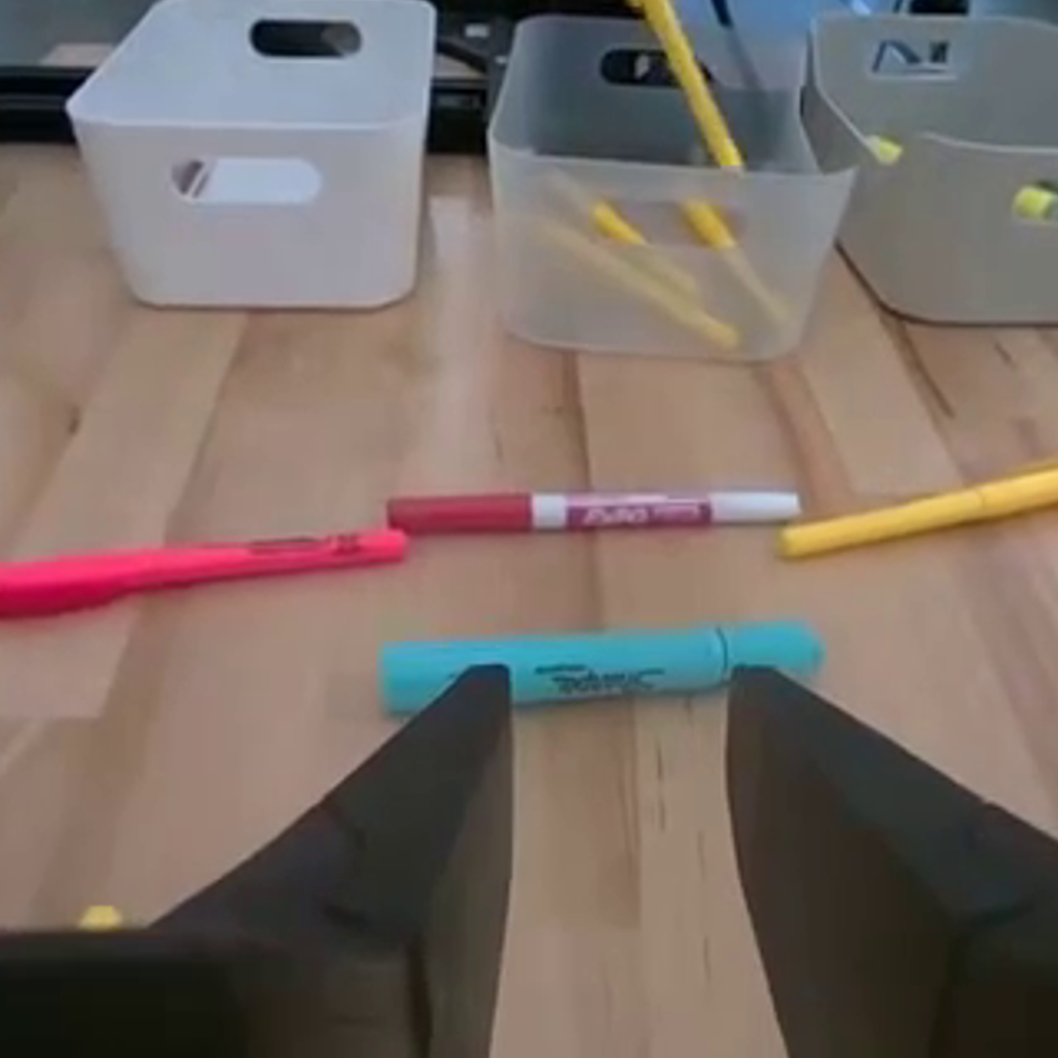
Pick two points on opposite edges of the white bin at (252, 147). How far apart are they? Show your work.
Real span ~ 12.8 cm
Edge pixels: (81, 150), (421, 150)
Span in the image = 421 - 81 = 340 px
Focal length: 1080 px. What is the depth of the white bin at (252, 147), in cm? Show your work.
Depth = focal length * real span / span in the image = 1080 * 12.8 / 340 = 40.7 cm
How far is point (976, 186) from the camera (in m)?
0.419
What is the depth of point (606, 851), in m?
0.260
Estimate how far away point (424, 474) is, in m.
0.371
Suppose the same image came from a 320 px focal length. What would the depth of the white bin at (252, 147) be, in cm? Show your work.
Depth = focal length * real span / span in the image = 320 * 12.8 / 340 = 12.0 cm
